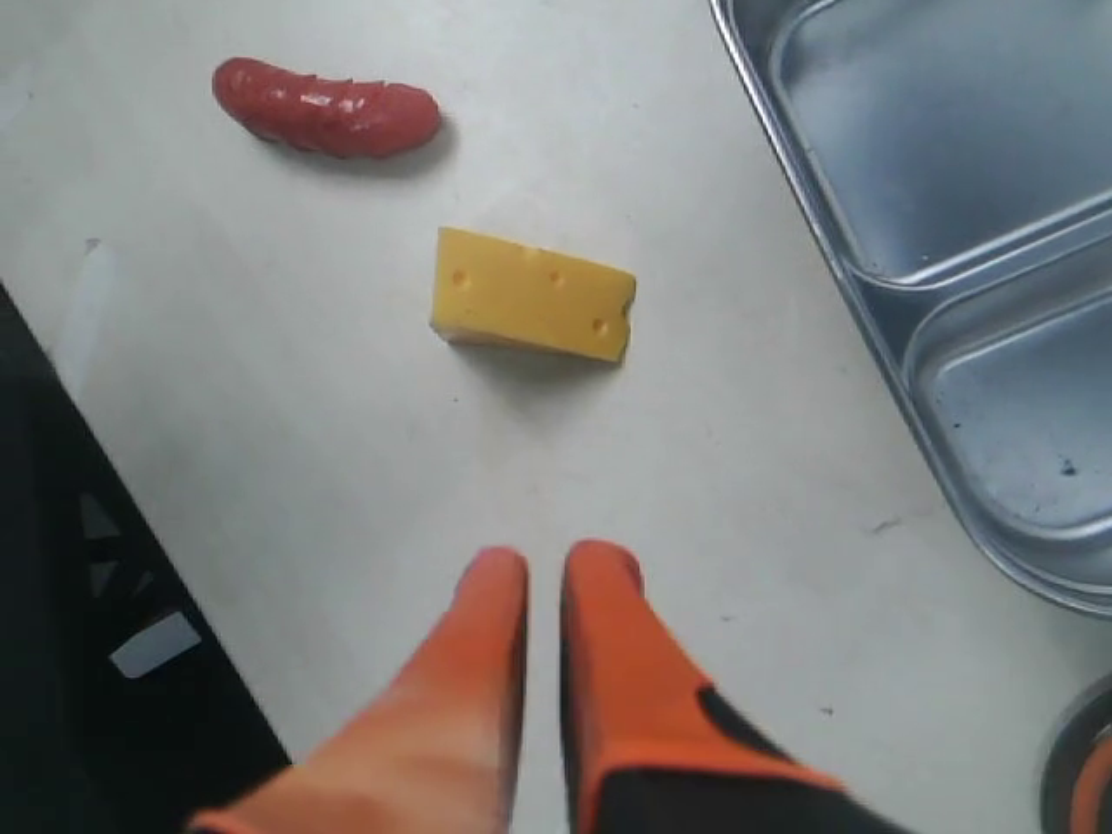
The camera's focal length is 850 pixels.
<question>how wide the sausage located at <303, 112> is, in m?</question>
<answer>0.026 m</answer>
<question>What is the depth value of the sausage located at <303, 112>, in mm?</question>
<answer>327 mm</answer>
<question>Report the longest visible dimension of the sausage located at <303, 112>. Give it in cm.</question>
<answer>9.4 cm</answer>
